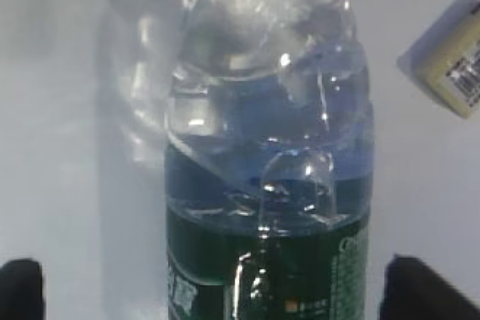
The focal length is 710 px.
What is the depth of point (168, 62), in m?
0.225
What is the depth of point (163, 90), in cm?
22.7
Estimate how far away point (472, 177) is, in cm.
25.2
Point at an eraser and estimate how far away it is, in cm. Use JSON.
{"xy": [469, 55], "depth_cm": 22.6}
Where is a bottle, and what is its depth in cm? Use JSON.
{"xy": [266, 235], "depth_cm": 18.5}
